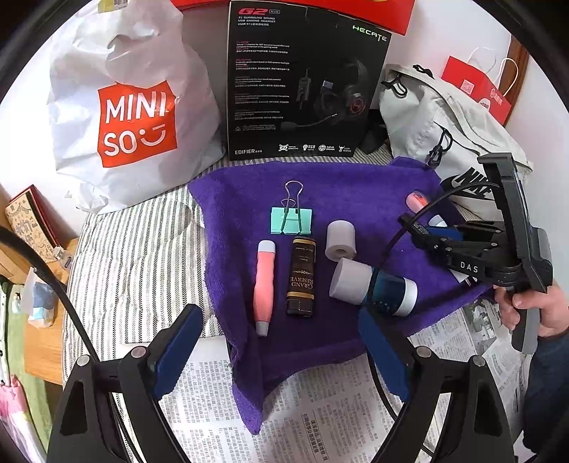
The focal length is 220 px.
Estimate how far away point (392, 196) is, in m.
0.282
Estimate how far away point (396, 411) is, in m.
0.134
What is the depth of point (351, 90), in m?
0.234
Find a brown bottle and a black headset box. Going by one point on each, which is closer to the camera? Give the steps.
Brown bottle: at (301, 276), depth ≈ 19.0 cm
Black headset box: at (302, 82), depth ≈ 21.8 cm
Depths: 19.0 < 21.8
Closer to the camera: brown bottle
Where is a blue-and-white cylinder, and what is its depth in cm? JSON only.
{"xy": [373, 290], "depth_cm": 16.4}
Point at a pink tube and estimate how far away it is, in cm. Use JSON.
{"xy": [265, 285], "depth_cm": 18.1}
